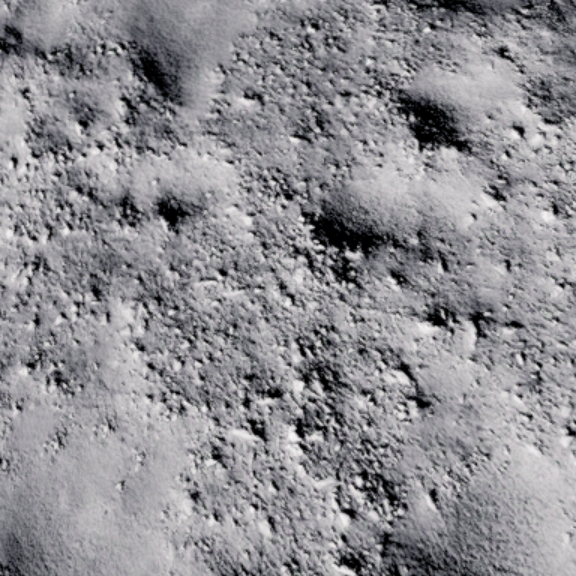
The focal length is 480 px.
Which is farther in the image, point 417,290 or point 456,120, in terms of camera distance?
point 456,120

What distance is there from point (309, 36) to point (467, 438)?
3406 mm

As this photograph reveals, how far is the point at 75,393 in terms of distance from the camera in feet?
11.4

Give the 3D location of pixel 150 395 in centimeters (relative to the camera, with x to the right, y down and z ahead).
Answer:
(-90, 73, 330)

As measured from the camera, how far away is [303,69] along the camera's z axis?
398 cm

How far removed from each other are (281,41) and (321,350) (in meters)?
2.71

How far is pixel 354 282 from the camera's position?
316 centimetres

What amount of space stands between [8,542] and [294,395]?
2.06m

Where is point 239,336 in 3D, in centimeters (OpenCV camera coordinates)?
(-31, 33, 327)

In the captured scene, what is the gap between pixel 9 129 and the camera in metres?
4.66

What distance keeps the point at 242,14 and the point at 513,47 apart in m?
2.33

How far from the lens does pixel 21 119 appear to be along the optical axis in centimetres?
466

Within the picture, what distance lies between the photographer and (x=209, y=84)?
13.6 ft

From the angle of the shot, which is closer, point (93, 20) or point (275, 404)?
point (275, 404)

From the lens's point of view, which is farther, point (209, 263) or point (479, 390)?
point (209, 263)

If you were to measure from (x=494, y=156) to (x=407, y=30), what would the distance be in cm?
140

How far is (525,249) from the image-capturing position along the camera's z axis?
2.86m

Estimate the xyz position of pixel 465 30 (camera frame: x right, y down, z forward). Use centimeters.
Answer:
(138, -197, 364)

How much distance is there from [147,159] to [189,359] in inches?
68.9

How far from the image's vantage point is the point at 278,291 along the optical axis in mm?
3313

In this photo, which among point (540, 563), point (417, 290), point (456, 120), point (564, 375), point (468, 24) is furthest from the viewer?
point (468, 24)

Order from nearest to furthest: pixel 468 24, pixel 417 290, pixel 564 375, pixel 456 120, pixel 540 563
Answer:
pixel 540 563
pixel 564 375
pixel 417 290
pixel 456 120
pixel 468 24

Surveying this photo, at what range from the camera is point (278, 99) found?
3919mm
